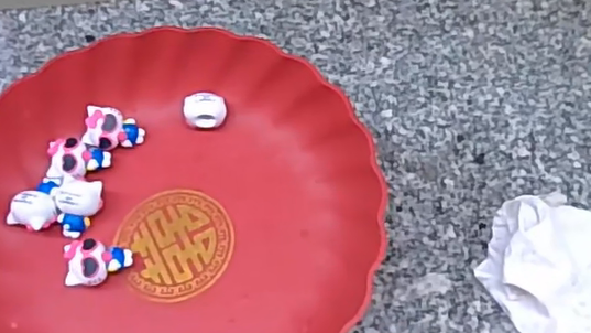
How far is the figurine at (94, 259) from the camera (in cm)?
36.4
